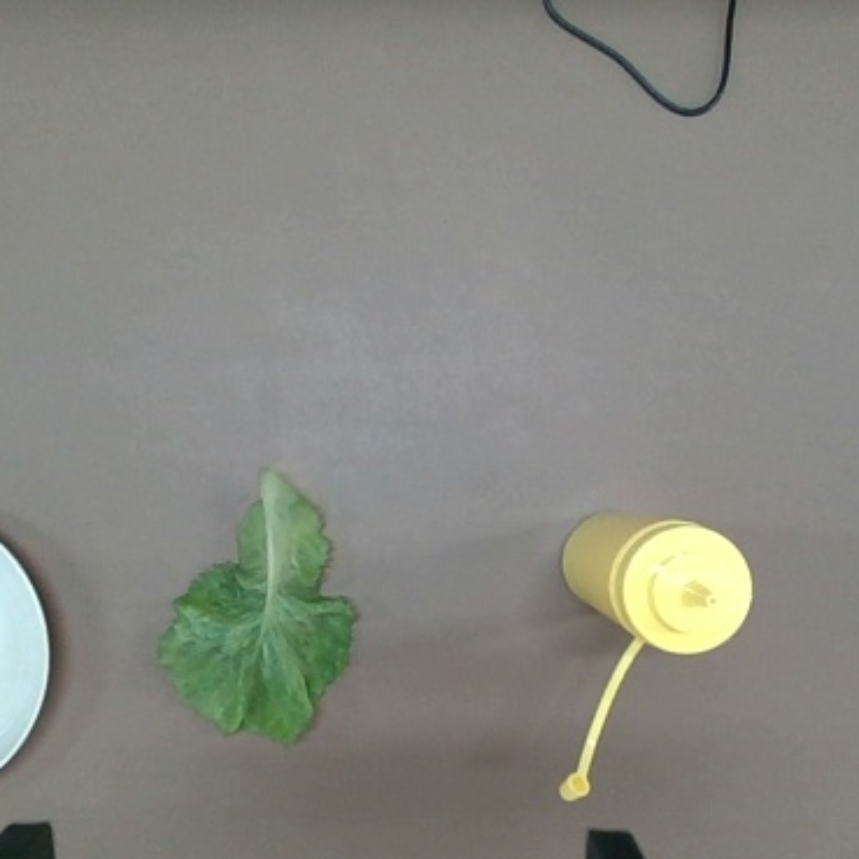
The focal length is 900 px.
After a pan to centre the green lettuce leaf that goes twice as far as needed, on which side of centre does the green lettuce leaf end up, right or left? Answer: right
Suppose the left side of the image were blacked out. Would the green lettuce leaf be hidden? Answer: yes
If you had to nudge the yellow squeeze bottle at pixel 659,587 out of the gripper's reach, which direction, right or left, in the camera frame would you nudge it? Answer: right
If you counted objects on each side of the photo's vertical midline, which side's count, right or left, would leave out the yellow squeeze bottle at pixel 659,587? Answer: left
